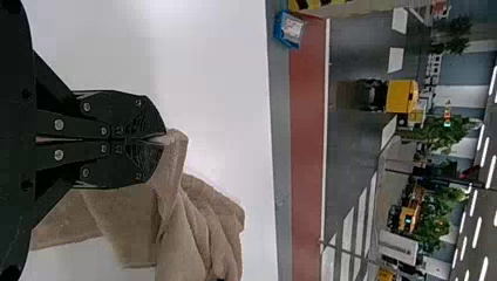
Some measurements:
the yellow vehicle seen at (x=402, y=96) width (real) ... 50 cm.
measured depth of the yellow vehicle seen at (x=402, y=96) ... 405 cm.
